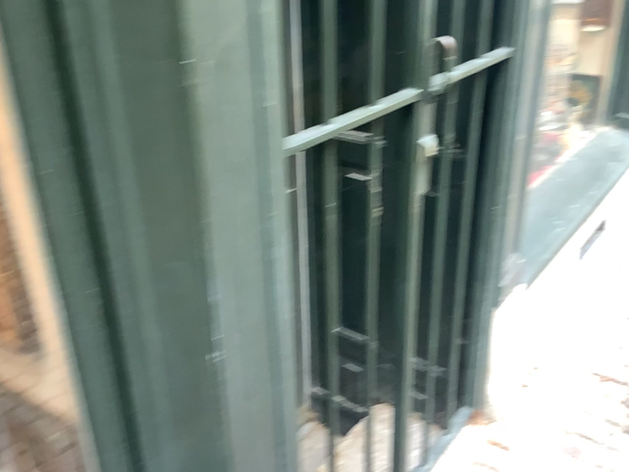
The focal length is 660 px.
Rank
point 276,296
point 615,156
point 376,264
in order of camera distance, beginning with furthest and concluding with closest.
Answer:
point 615,156 > point 376,264 > point 276,296

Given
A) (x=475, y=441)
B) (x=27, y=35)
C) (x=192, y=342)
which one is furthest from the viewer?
(x=475, y=441)

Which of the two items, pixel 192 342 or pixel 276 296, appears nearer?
pixel 192 342

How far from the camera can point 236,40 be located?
0.78 m

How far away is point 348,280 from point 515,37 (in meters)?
0.70

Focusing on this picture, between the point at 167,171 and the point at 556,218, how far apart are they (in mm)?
1846

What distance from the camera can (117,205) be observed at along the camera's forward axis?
817mm

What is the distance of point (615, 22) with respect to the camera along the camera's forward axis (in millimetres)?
2937

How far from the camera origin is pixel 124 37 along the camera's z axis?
714 mm

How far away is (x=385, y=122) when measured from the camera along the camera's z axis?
1157mm

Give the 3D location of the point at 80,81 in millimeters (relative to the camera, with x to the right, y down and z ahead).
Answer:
(-266, -176, 757)

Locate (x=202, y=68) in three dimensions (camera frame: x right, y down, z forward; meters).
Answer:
(-0.12, -0.18, 0.72)

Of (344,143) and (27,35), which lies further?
(344,143)

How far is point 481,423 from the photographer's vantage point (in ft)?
6.42

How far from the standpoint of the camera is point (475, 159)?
63.5 inches

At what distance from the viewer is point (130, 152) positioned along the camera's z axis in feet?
2.55

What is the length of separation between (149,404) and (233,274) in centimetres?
23

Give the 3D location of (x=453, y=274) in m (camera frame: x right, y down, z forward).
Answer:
(0.38, 0.11, 1.83)

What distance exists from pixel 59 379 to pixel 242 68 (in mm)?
550

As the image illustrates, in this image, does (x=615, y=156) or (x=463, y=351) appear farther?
(x=615, y=156)

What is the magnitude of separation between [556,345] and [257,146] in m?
1.79

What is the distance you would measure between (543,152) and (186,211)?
8.11 ft

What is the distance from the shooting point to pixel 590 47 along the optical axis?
3024mm
